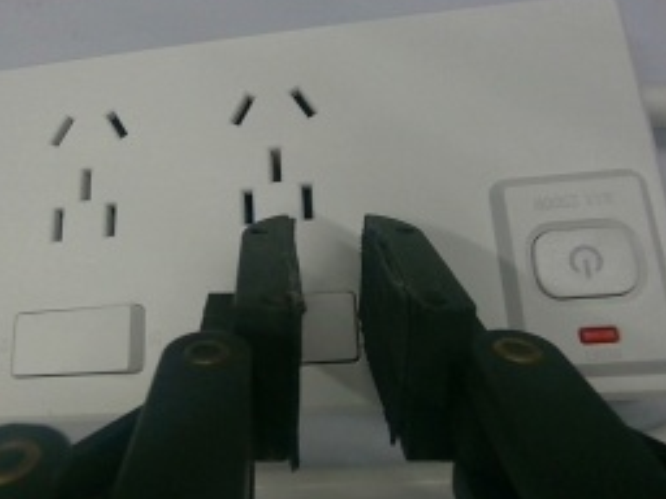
Operator: Is the power strip's center x pixel coordinate less than the power button at 584,255's?
Robot: Yes
Operator: The arm sets a ruler down so it separates the power button at 584,255 from the power strip. Which side of the ruler is the power strip on in the image, right or left?
Robot: Left
